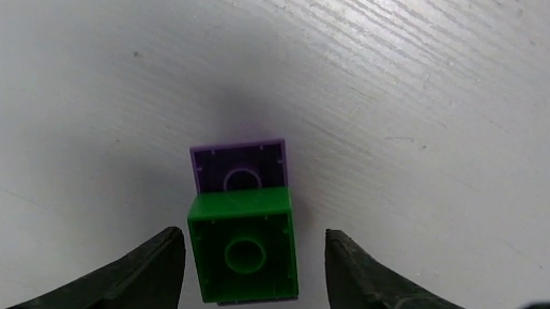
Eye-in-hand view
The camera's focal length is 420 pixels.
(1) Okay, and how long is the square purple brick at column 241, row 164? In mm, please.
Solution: About 30 millimeters.
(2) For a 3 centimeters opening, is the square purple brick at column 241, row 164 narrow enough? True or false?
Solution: True.
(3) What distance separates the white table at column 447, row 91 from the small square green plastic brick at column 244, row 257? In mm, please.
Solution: About 95 millimeters.
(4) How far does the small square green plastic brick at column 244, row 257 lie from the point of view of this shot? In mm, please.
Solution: About 135 millimeters.
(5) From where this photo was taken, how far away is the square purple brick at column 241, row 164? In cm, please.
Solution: About 14.0 centimeters.
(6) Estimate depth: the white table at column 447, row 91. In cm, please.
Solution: About 15.3 centimeters.
